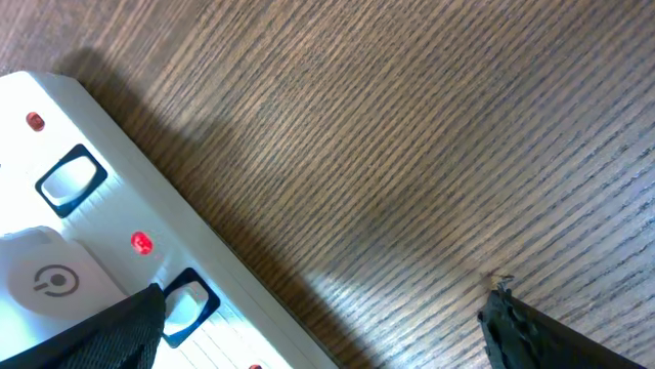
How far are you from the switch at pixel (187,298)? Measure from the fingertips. 1.6 in
